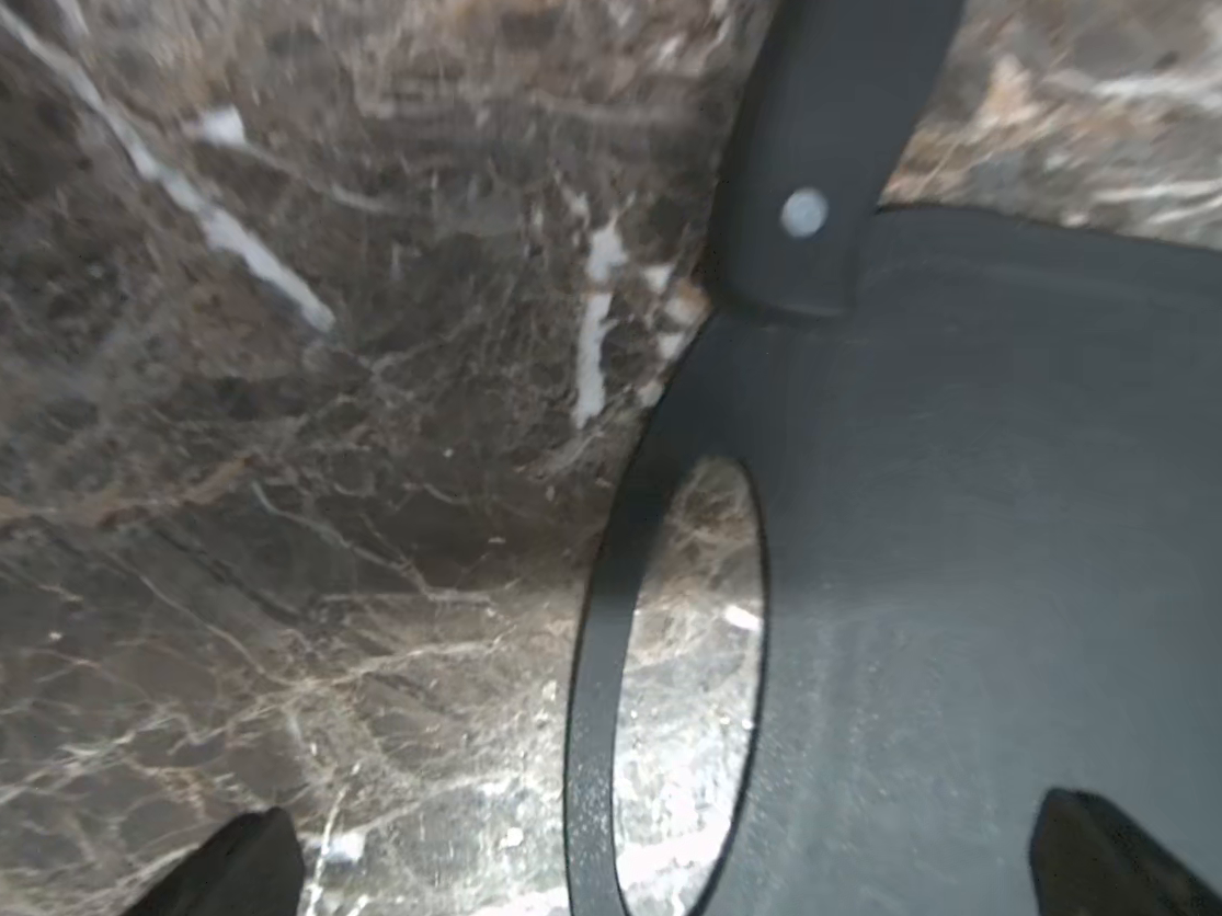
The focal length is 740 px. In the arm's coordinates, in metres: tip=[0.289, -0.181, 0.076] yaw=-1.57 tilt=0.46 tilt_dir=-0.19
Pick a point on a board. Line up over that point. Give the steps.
Board: at (1207, 528)
Where the gripper would land: (624, 675)
Offset right in the picture ≈ 0.132 m
Offset up in the picture ≈ 0.028 m
Picture right, in the arm's axes = (cos(yaw), sin(yaw)) = (cos(-1.57), sin(-1.57)) = (0.001, -1.000)
Picture up, in the arm's axes = (-sin(yaw), cos(yaw)) = (1.000, 0.001)
Move = offset right × picture right + offset up × picture up = 0.132 × (0.001, -1.000) + 0.028 × (1.000, 0.001) = (0.028, -0.132) m
Goal = tip + move = (0.289, -0.181) + (0.028, -0.132) = (0.317, -0.313) m
Length of the move = √(0.028² + (-0.132)²) = 0.135 m
Lined up already (within 0.02 m)? 0.135 ≥ 0.02, so no
